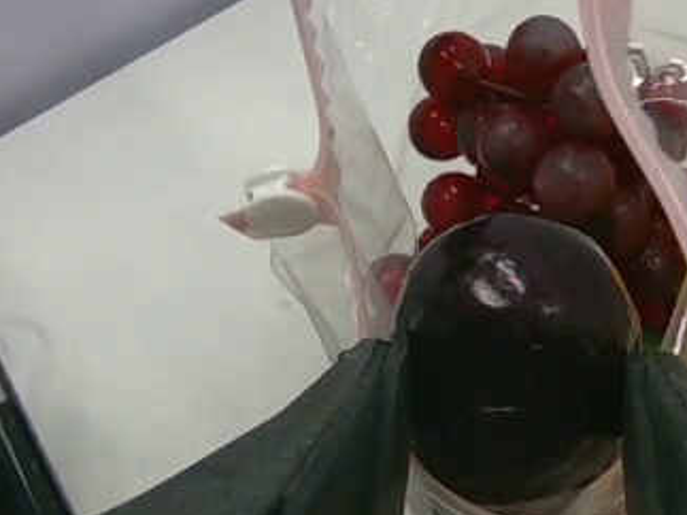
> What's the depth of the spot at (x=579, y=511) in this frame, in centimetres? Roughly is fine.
14 cm
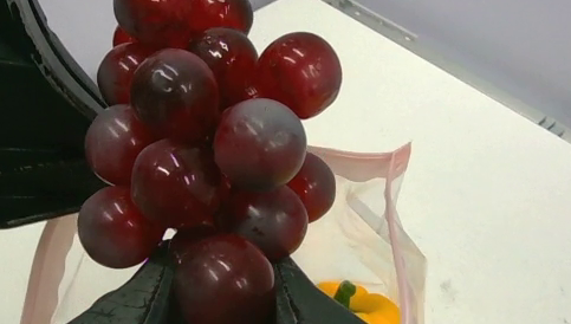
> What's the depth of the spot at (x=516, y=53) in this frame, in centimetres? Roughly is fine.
67 cm
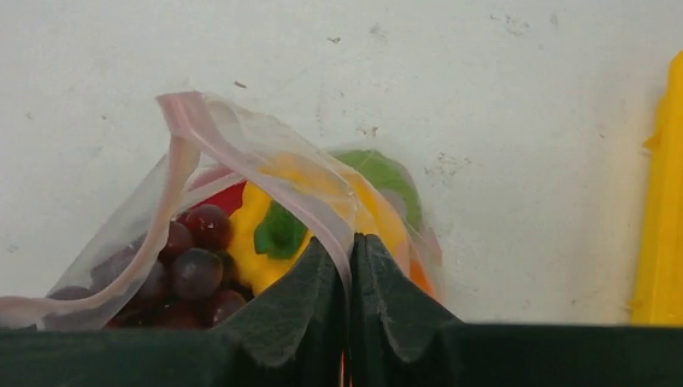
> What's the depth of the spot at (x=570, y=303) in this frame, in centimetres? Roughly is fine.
38 cm
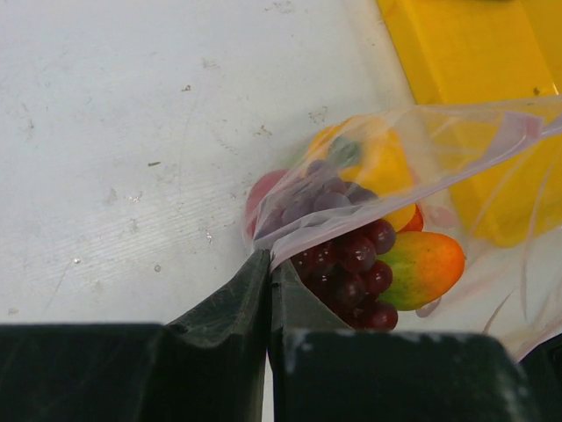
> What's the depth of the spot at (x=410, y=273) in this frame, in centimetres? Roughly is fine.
25 cm
